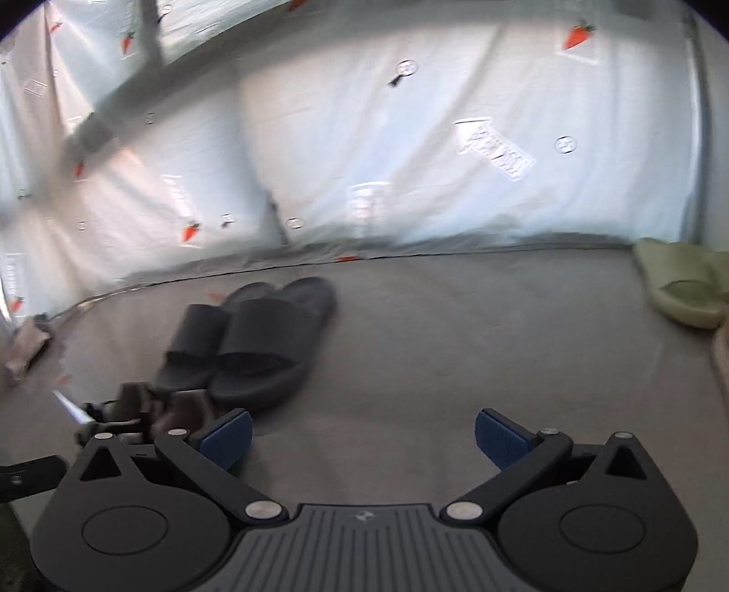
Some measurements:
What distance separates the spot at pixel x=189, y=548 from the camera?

Close to 43 mm.

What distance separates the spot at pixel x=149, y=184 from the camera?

Close to 676 mm.

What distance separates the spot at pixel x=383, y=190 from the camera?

Close to 578 mm.

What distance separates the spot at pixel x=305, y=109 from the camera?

Close to 486 mm.

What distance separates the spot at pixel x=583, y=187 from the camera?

Close to 443 mm.

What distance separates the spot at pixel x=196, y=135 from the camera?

Close to 557 mm.

